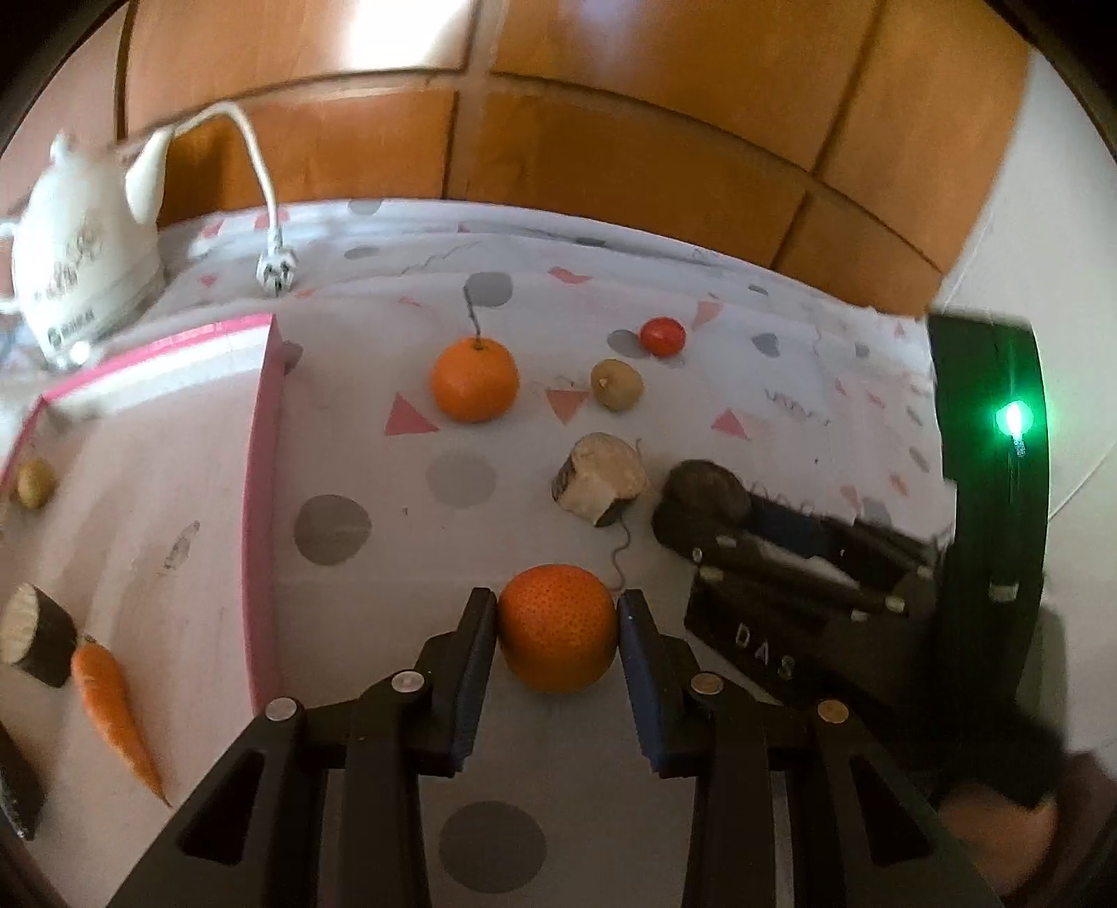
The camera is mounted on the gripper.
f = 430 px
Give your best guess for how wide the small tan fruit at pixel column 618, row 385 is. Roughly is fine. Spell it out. One inch
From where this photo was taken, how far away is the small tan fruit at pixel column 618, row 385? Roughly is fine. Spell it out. Eight inches
